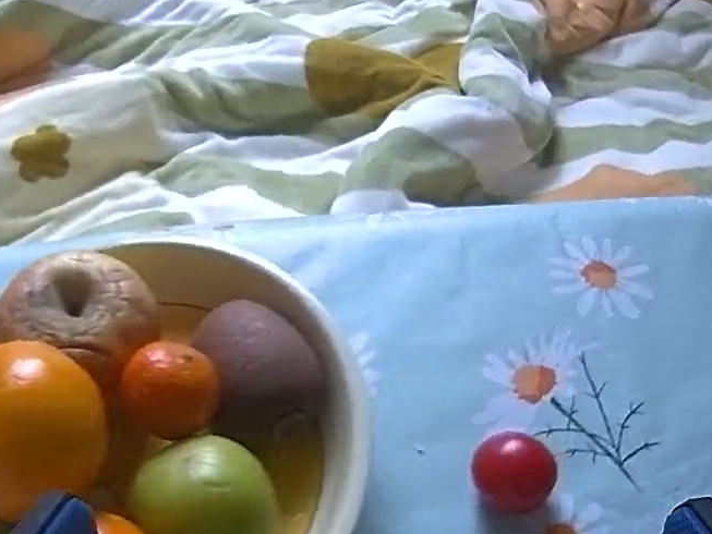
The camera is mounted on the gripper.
Work out how far the wrinkled brown apple at [81, 301] is from the small red tomato at [510, 463]. Answer in m.
Best guess: 0.175 meters.

Which is the far one, the wrinkled brown apple at [81, 301] or the round cream bowl at [183, 271]?
I think the round cream bowl.

In the real world, how wide is the small red tomato at [510, 463] in m?
About 0.033 meters.

